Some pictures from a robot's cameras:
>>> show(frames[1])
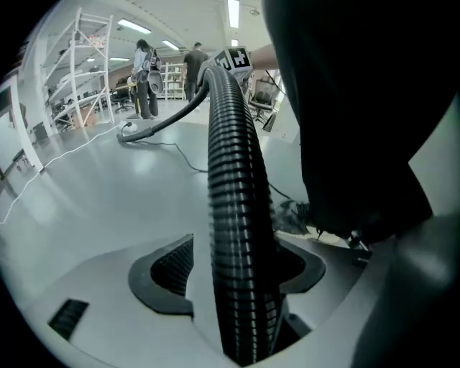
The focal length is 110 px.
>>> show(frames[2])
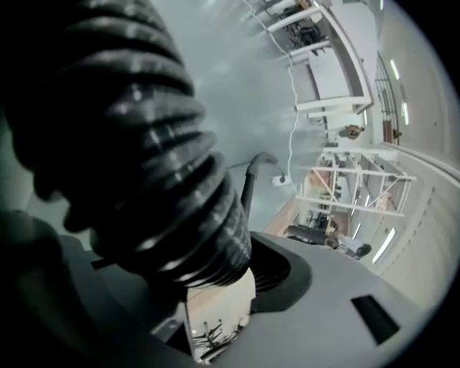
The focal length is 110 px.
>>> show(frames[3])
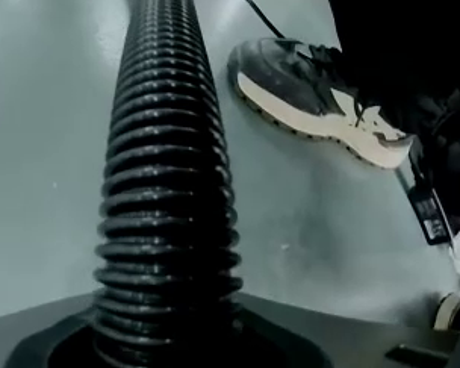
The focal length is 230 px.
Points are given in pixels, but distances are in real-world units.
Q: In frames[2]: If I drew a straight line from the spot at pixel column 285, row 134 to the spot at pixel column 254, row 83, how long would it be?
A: 0.430 meters
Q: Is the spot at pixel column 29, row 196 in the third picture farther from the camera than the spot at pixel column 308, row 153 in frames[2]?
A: no
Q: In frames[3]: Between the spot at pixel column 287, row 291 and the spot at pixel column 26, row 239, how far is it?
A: 0.230 meters
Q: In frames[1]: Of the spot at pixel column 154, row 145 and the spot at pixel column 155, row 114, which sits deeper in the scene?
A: the spot at pixel column 155, row 114
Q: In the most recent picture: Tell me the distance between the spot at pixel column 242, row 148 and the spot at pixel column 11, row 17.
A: 0.320 meters
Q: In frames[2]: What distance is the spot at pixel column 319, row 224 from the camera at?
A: 3.087 meters
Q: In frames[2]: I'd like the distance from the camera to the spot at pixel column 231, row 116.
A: 0.412 meters
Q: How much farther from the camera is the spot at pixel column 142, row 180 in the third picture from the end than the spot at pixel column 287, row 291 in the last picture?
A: 0.087 meters
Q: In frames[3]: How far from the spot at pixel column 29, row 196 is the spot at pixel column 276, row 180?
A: 0.227 meters
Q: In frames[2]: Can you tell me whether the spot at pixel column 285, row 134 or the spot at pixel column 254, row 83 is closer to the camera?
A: the spot at pixel column 254, row 83
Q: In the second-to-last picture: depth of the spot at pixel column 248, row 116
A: 0.470 meters
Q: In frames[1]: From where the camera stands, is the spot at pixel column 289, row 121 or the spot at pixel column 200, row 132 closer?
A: the spot at pixel column 200, row 132
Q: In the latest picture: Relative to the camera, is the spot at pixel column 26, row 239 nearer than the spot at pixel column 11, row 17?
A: yes
